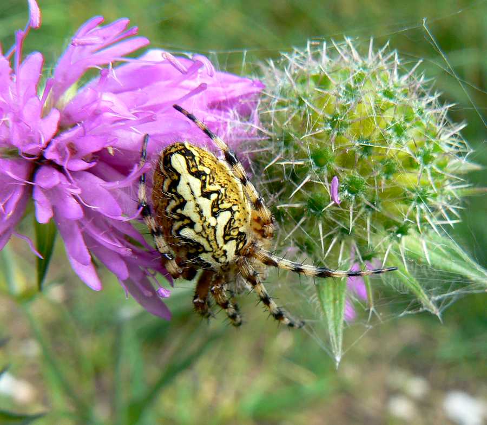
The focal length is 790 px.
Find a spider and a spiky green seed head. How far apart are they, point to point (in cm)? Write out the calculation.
Spider: pixel (216, 226), depth ≈ 5.6 cm
Spiky green seed head: pixel (359, 151), depth ≈ 5.8 cm
Gap in the image plane ≈ 1.2 cm
Depth gap = 5.8 − 5.6 = 0.2 cm
Total distance = √(gap in the image plane² + depth gap²) = √(1.2² + 0.2²) = 1.2 cm
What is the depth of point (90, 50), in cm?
5.6
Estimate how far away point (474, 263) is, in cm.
5.8
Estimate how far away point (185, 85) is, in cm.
5.7
